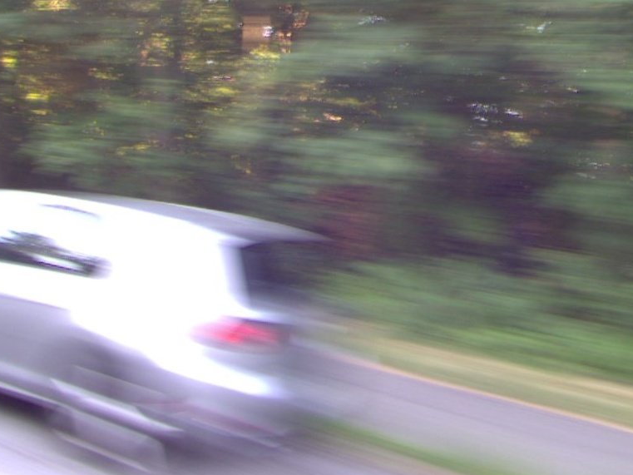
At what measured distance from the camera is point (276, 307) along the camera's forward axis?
4.89m

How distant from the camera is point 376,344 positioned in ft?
28.3

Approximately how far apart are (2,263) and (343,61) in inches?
189

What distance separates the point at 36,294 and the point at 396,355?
4325mm

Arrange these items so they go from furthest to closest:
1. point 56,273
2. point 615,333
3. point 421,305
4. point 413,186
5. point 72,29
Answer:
point 72,29
point 413,186
point 421,305
point 615,333
point 56,273

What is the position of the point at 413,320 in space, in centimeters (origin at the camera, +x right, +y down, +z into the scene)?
(116, 94, 974)

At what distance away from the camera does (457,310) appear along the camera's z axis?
31.6ft

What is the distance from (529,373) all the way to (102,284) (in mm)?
4829

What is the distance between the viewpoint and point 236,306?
15.2 ft

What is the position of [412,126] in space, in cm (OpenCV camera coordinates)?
(126, -141, 1066)

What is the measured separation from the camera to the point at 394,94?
11058 mm

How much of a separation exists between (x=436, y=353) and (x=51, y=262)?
4614 mm

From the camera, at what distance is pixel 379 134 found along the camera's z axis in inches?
417

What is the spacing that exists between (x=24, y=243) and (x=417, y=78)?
260 inches

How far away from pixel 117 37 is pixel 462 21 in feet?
19.7

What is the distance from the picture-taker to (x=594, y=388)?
25.6 ft

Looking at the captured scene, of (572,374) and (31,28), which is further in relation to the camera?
(31,28)

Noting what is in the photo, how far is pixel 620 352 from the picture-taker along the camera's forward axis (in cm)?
812

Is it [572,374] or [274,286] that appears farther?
[572,374]

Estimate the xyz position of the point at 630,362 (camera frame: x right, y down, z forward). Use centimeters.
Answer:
(311, 118, 807)

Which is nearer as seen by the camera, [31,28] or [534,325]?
[534,325]

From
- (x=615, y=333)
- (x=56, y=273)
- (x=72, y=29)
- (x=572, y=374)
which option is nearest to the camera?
(x=56, y=273)

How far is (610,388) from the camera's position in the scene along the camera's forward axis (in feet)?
26.1
